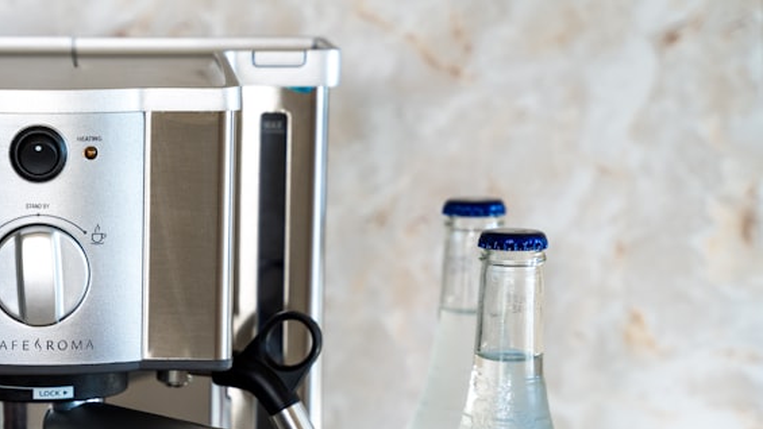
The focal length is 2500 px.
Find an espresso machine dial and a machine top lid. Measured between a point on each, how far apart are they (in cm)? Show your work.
Espresso machine dial: at (38, 274), depth ~ 98.4 cm
Machine top lid: at (77, 73), depth ~ 102.8 cm
Offset across the image ~ 8.7 cm
Depth offset = 102.8 - 98.4 = 4.4 cm
Distance = sqrt(offset across the image**2 + depth offset**2) = sqrt(8.7**2 + 4.4**2) = 9.7 cm
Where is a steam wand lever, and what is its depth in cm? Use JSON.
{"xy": [297, 421], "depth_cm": 103.5}
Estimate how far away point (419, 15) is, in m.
1.27
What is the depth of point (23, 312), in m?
0.99
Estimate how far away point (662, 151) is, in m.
1.29
